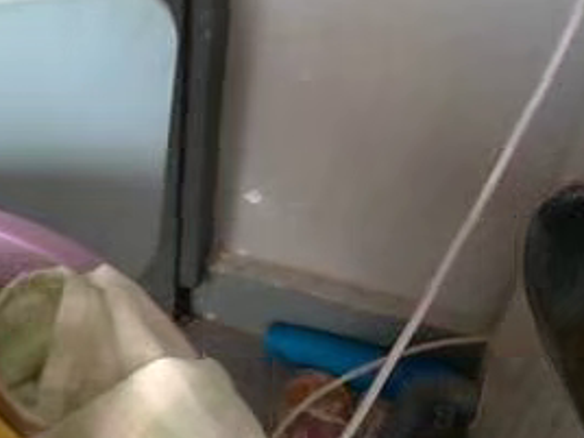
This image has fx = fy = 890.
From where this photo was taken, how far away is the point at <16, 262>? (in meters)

roughly 0.321 meters

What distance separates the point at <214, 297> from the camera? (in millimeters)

roughly 986 millimeters

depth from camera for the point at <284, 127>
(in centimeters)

roughly 85.8 centimeters

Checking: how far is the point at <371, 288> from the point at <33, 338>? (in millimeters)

roughly 699 millimeters

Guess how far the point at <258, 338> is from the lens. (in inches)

roughly 39.6 inches

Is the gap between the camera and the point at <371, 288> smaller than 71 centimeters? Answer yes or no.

no

